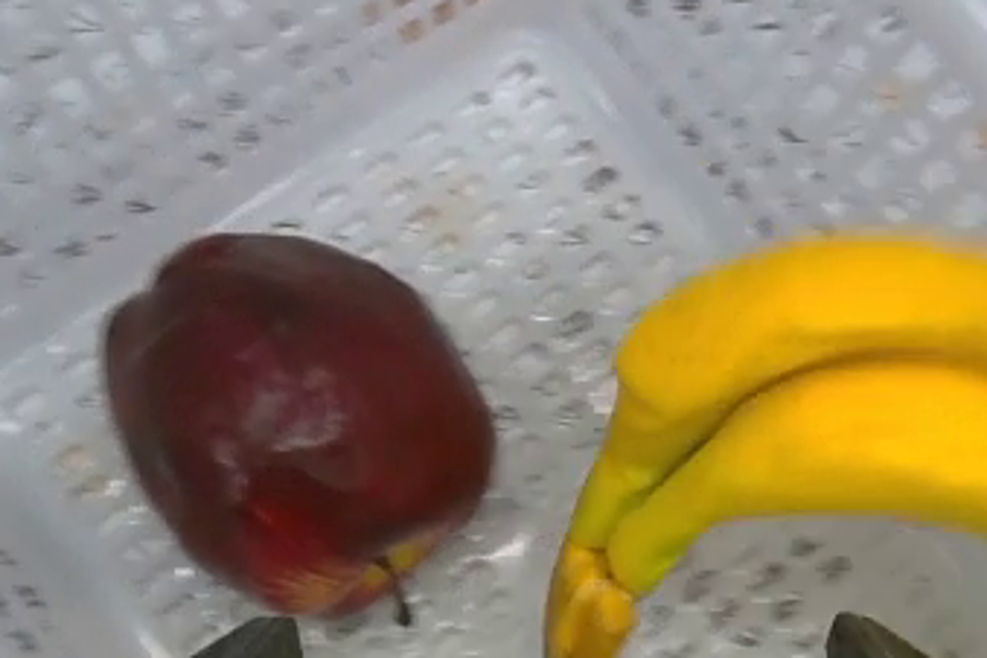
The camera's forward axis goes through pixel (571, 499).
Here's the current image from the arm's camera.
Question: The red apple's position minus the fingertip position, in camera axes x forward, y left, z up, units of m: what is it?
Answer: (0.077, 0.052, 0.035)

